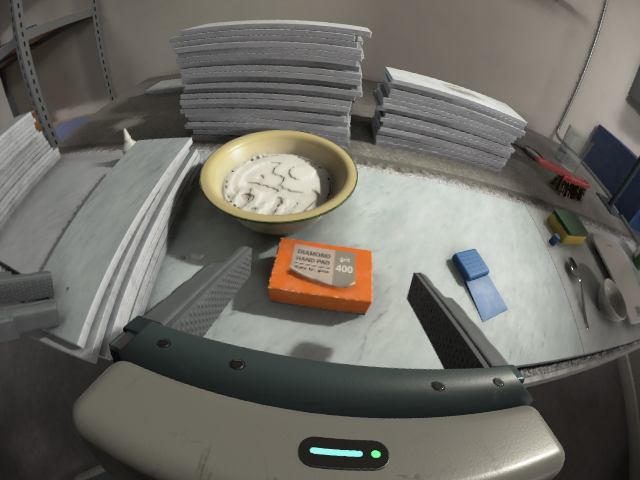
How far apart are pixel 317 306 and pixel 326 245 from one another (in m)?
0.06

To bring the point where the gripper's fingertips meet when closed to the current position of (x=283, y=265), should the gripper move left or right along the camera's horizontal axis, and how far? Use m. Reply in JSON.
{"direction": "left", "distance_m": 0.043}

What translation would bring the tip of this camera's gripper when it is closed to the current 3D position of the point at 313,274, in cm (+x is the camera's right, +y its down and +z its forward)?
(-1.5, 0.5, 3.7)

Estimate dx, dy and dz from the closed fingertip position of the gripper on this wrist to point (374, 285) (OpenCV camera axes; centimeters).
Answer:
(4.9, 2.1, 7.0)

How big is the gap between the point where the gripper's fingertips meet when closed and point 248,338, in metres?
0.10

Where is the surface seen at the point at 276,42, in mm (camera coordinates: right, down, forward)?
(-64, -292, 315)

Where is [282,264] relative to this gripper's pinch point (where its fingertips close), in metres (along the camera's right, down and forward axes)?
(-0.044, -0.004, 0.041)

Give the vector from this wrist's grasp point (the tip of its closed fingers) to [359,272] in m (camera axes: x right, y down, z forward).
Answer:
(0.028, 0.004, 0.043)

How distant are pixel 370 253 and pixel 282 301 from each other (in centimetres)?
9.9

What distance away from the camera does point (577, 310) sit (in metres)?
0.27

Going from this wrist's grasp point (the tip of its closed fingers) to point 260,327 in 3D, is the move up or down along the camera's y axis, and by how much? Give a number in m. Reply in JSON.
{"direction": "down", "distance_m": 0.054}

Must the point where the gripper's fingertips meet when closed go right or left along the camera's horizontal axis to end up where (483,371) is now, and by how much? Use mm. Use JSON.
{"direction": "right", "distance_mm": 47}

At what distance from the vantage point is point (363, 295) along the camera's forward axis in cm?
23.3

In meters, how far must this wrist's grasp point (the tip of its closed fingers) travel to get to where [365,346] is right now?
0.08

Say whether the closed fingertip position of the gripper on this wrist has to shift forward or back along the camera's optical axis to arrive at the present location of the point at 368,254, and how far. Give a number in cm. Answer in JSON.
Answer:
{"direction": "forward", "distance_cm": 5.8}

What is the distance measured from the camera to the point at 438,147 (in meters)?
0.48

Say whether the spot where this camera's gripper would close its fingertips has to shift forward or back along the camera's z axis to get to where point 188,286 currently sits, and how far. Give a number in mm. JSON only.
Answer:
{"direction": "back", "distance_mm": 83}

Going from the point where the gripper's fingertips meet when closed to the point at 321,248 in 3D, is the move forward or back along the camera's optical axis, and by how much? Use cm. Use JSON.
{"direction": "forward", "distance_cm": 5.7}

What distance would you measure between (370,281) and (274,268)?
90 mm

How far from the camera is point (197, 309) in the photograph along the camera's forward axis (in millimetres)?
114
